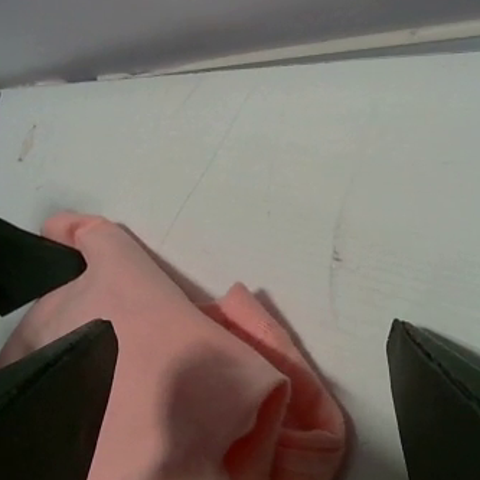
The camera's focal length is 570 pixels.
**Lateral offset, tool tip to the pink cloth at (222, 437), in metres?**
left by 0.008 meters

**What depth would a depth sensor at the camera report for the pink cloth at (222, 437), in metres?**
approximately 0.150 meters

